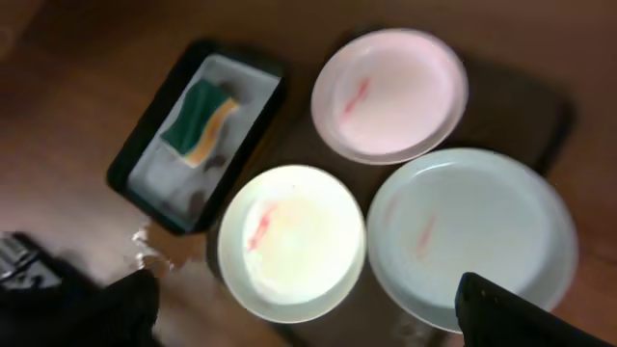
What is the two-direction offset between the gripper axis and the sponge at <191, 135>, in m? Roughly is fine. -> left 0.17, down 0.07
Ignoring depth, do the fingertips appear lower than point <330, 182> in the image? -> yes
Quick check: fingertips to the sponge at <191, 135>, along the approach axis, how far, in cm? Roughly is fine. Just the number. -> 37
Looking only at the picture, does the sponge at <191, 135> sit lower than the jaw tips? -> no
